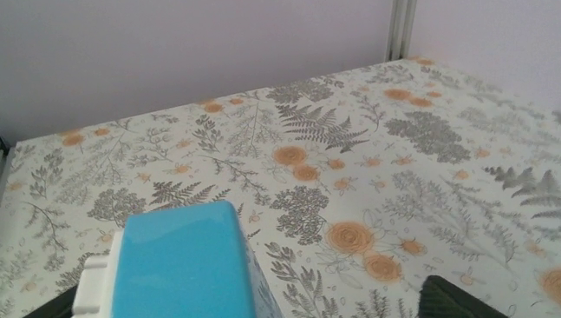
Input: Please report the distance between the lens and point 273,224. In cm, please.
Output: 35.8 centimeters
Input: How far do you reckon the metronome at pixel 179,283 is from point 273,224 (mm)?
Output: 296 millimeters
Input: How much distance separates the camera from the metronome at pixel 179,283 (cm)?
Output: 6.5 centimeters
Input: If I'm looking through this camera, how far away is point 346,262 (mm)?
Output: 318 millimeters
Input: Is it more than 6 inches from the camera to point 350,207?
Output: yes
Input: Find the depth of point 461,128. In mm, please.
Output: 505 millimeters
